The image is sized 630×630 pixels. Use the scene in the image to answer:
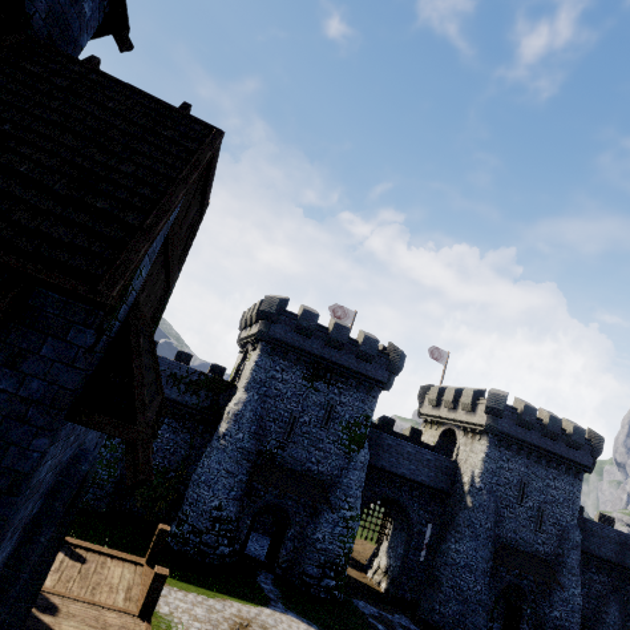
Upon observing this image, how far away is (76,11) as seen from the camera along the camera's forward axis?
692 centimetres

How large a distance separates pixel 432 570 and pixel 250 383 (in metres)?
20.6

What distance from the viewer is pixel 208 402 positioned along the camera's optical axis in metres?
31.4

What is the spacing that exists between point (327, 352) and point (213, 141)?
26092 millimetres

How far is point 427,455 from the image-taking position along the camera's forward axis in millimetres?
36625

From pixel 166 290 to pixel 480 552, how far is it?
33380mm

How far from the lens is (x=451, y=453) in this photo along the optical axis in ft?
136

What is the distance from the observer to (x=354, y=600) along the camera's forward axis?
3077 centimetres

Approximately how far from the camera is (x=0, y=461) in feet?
11.8

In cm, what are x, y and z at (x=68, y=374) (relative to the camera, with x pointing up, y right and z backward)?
(-53, -223, -381)

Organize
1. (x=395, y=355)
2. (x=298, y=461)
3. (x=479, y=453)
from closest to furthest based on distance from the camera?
(x=298, y=461)
(x=395, y=355)
(x=479, y=453)

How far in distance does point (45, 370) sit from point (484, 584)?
123 ft

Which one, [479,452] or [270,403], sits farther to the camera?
[479,452]

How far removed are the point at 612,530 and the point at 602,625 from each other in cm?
712

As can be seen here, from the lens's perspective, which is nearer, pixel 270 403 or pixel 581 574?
pixel 270 403

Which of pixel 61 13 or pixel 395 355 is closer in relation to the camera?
pixel 61 13

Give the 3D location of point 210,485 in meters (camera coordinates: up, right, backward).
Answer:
(-10.68, -6.64, -27.56)

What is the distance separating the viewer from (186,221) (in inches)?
296

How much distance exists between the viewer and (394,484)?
35935mm

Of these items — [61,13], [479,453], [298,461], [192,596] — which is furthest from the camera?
[479,453]

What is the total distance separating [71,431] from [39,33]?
6.25 metres

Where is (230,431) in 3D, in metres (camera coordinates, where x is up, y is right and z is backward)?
(-7.60, -5.63, -28.63)

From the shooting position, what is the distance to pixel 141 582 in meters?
12.2
